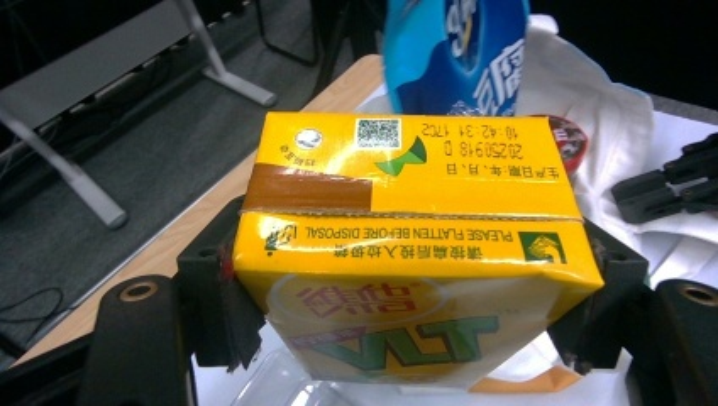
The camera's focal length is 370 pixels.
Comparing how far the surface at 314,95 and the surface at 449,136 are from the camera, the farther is the surface at 314,95.
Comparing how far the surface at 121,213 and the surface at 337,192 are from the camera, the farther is the surface at 121,213.
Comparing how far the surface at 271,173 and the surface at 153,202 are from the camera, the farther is the surface at 153,202.
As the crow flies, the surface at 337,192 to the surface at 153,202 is one hundred forty-six centimetres.
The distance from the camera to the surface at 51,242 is one hundred twenty-nine centimetres.
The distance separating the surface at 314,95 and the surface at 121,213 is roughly eighty-four centimetres.
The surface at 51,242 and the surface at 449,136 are one hundred sixty-four centimetres apart.
